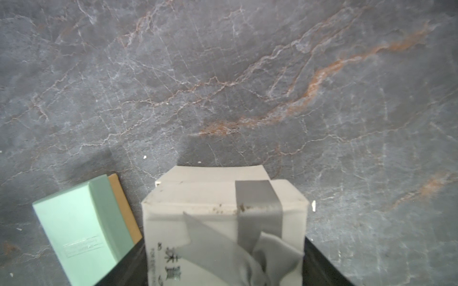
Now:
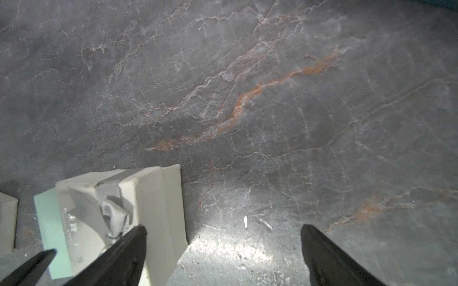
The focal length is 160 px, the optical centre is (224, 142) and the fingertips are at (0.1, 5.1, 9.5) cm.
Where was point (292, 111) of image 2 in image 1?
[373, 90]
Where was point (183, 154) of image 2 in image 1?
[243, 139]
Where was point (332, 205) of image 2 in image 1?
[401, 183]
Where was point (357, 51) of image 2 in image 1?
[445, 29]
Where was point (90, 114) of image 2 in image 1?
[100, 88]
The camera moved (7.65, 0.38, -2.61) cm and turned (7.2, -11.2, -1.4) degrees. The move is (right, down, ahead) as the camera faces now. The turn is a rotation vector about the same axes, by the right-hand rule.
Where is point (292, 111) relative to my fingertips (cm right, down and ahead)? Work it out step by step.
Same point in image 1: (373, 90)
Lens distortion: small
Corrected for the turn = (373, 90) rotated by (-7.2, 11.2, 1.4) degrees = (439, 107)
Disparity in x = 439 - 292 = 147 px
Pixels from centre = 439 - 224 = 215 px
Depth = (focal length · move right - pixels from centre · move ahead) / disparity = (160 · 7.65 - 215 · (-2.61)) / 147 = (1224 - (-561.15)) / 147 = 1785.15 / 147 = 12.1 cm
Right of the camera ≈ 5.1 cm
Down from the camera ≈ -2.2 cm
From the fingertips = (right, down, depth) - fingertips = (5.1, -2.2, 12.1) - (0.1, 5.1, 9.5) = (5.0, -7.3, 2.6) cm
Between the fingers? no
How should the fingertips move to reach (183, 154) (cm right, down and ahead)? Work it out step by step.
Same point in image 1: (243, 139)
Lens distortion: small
Corrected for the turn = (243, 139) rotated by (-7.2, 11.2, 1.4) degrees = (276, 160)
Disparity in x = 276 - 183 = 93 px
Pixels from centre = 276 - 224 = 52 px
Depth = (focal length · move right - pixels from centre · move ahead) / disparity = (160 · 7.65 - 52 · (-2.61)) / 93 = (1224 - (-135.72)) / 93 = 1359.72 / 93 = 14.6 cm
Right of the camera = (x - centre x) · depth / focal length = (183 - 224) · 14.6 / 160 = -3.7 cm
Down from the camera = (y - centre y) · depth / focal length = (154 - 142) · 14.6 / 160 = 1.1 cm
From the fingertips = (right, down, depth) - fingertips = (-3.7, 1.1, 14.6) - (0.1, 5.1, 9.5) = (-3.8, -4.0, 5.1) cm
Between the fingers? no
